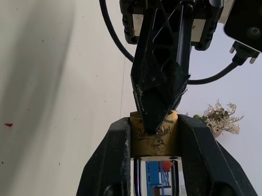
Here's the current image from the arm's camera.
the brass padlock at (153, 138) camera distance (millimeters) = 87
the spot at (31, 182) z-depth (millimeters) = 150
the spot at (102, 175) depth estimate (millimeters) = 62
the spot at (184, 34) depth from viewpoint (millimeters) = 99
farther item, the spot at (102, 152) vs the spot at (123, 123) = spot at (123, 123)
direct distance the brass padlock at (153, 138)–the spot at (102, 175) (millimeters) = 32
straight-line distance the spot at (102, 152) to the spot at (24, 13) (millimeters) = 160
